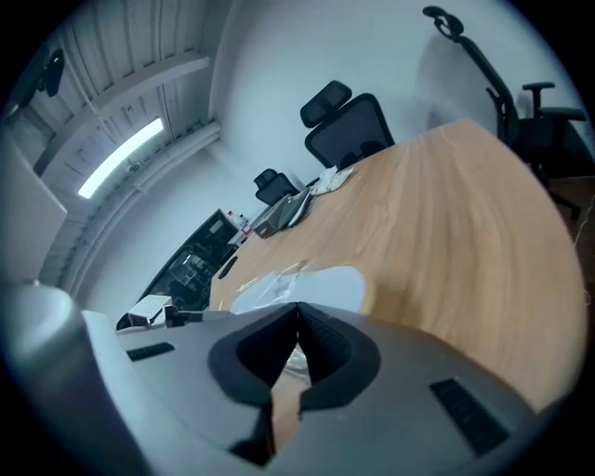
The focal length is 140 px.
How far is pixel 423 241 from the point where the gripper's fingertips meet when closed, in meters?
0.162

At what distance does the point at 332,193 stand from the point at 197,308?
3504 mm

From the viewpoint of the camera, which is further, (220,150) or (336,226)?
(220,150)

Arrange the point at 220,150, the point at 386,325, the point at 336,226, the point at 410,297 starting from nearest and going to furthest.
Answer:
the point at 386,325, the point at 410,297, the point at 336,226, the point at 220,150

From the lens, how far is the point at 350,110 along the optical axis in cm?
66.3

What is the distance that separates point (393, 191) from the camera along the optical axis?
0.780 feet

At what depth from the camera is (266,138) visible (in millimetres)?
1696

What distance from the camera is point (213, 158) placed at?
2538 millimetres

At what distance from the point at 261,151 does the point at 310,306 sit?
93.57 inches

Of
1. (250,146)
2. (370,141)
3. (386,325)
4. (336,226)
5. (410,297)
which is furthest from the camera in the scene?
(250,146)

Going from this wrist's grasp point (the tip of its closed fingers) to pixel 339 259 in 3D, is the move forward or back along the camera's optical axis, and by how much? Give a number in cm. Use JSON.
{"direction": "forward", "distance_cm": 11.0}

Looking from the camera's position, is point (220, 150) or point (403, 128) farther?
point (220, 150)

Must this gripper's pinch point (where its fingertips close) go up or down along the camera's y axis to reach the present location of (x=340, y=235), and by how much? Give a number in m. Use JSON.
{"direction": "up", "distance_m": 0.057}

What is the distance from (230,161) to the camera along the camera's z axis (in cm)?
249.3

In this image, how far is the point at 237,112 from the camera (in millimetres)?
1562

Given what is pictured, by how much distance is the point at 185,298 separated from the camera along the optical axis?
7.775 feet

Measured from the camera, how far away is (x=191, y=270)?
2.460 m

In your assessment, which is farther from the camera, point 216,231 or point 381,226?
point 216,231

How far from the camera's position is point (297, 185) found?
2.082 metres

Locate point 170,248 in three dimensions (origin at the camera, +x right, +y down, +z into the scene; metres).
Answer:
(-2.491, 0.212, 2.180)

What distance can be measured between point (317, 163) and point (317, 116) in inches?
33.63

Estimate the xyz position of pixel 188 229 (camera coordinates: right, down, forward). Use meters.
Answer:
(-2.185, -0.170, 2.368)

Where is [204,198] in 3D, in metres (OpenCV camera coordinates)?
(-1.915, -0.801, 2.513)

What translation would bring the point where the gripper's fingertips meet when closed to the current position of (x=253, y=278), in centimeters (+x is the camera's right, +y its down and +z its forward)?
(-12.8, 6.7, 29.0)

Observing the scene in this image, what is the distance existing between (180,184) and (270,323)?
341.5 centimetres

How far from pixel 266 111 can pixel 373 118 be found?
137.7 centimetres

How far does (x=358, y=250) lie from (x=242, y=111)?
7.823 ft
